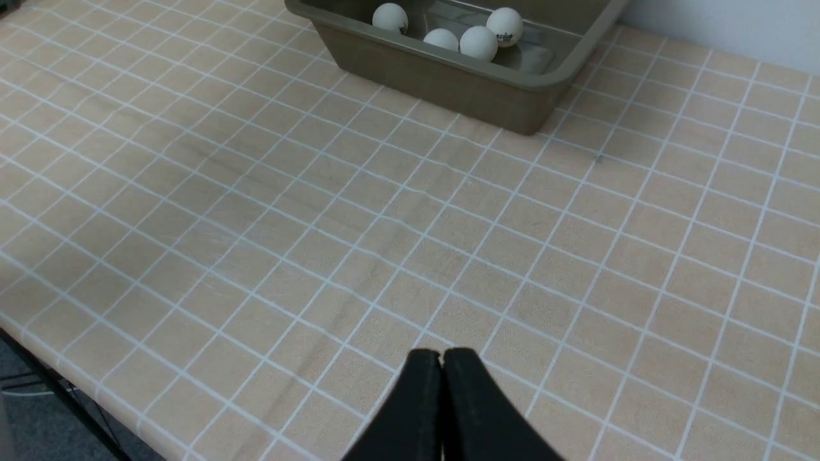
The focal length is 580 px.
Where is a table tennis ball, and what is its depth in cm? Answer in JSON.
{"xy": [479, 45], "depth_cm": 59.7}
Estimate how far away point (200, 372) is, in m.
0.443
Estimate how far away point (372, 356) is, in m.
0.439
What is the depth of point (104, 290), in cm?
49.5
